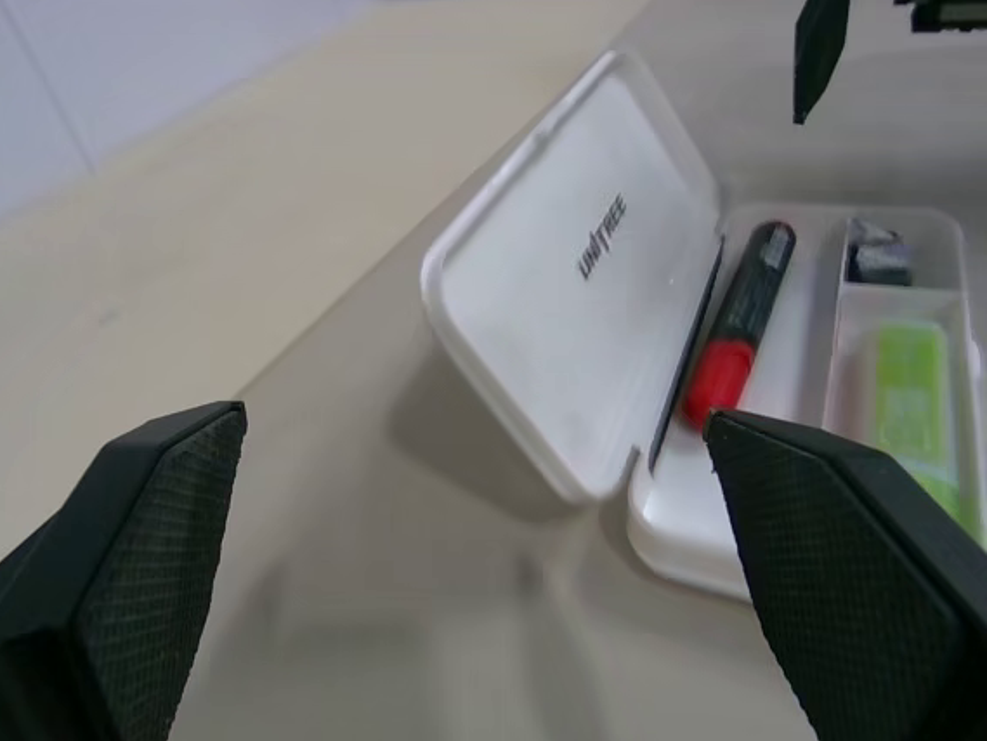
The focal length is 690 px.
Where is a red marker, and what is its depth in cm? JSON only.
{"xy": [734, 339], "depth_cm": 24.0}
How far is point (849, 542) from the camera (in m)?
0.07
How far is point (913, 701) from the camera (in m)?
0.06
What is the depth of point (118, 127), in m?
0.62
